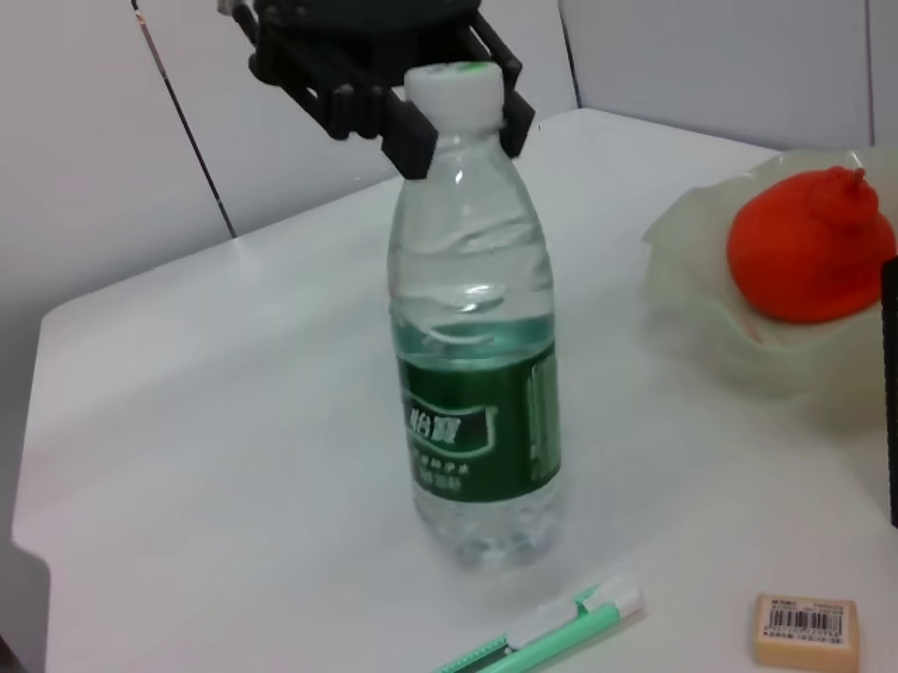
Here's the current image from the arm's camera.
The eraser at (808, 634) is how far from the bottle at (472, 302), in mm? About 153 mm apart.
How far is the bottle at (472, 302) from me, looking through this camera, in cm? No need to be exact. I'd say 29 cm.
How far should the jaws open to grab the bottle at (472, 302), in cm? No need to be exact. Roughly 6 cm.
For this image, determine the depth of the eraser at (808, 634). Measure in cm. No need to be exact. Close to 28 cm.
